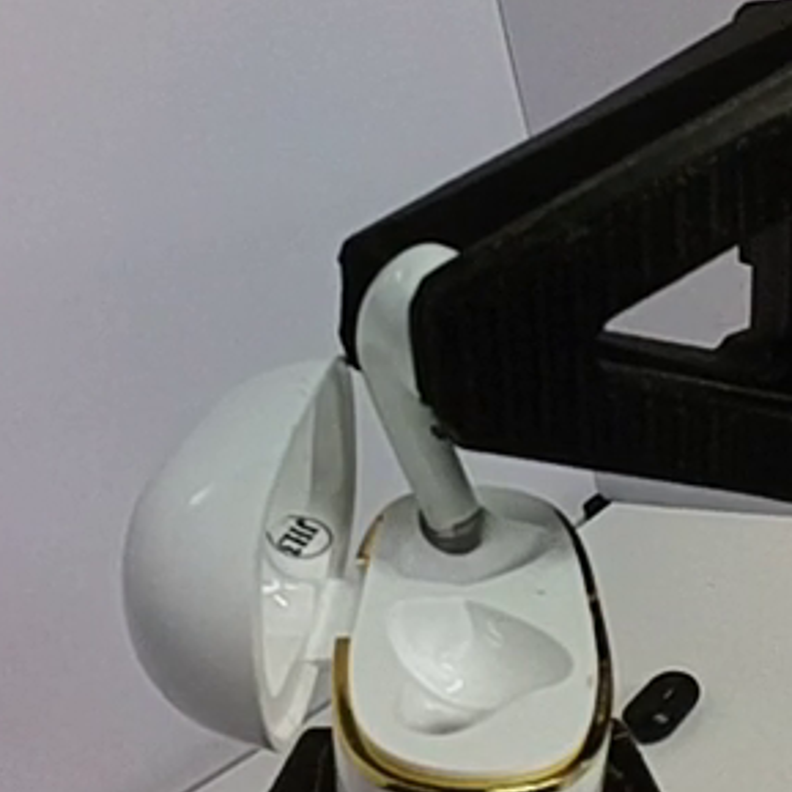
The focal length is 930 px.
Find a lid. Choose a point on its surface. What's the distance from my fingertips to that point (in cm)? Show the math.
Where the fingertips would meet: pixel (456, 769), depth ≈ 9.3 cm
Lid: pixel (239, 538), depth ≈ 8.1 cm
Ahead = object depth − fingertip depth = 8.1 − 9.3 = -1.2 cm
Right of the fingertips ≈ -2.0 cm
Down from the fingertips ≈ -3.0 cm
Straight-line distance = √(ahead² + right² + down²) = √((-1.2)² + (-2.0)² + (-3.0)²) = 3.8 cm
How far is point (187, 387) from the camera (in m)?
0.661
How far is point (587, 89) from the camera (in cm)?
92.5
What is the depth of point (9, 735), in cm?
52.7
